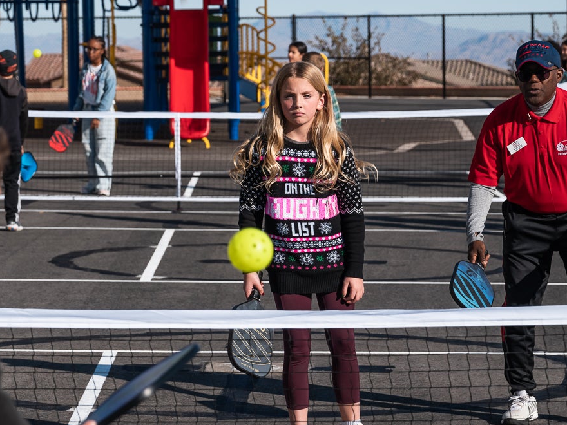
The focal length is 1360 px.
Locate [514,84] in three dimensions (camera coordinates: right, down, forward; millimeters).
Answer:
(7740, -4303, 45723)

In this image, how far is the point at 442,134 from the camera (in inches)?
1127

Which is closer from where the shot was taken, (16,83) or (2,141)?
(2,141)

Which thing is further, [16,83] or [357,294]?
[16,83]

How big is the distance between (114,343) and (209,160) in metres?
13.1

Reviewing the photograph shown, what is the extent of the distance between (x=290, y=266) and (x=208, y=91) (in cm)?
1859

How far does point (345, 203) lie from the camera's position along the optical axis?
6.68 meters

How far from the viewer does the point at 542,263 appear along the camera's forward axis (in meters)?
7.51

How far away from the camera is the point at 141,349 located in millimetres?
9317

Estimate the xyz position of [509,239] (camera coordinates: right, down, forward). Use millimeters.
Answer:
(1265, 151, 7624)

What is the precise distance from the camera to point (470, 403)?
8083 mm

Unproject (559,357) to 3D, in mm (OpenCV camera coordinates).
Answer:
(1908, 1005, 9390)

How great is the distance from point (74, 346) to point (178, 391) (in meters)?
1.32

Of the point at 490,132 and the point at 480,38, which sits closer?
the point at 490,132

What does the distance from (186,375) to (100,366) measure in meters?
0.60

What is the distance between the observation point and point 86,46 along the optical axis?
18.5 m

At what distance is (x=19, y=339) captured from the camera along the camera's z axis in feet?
31.4

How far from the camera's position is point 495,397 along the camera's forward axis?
8.27 metres

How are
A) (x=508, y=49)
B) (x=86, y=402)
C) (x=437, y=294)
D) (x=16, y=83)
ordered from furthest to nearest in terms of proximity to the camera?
(x=508, y=49)
(x=16, y=83)
(x=437, y=294)
(x=86, y=402)

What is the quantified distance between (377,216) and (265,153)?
9720 millimetres

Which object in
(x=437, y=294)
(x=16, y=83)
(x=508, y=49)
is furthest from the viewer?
(x=508, y=49)

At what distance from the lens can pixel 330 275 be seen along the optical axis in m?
6.66

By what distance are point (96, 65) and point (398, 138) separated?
33.9ft
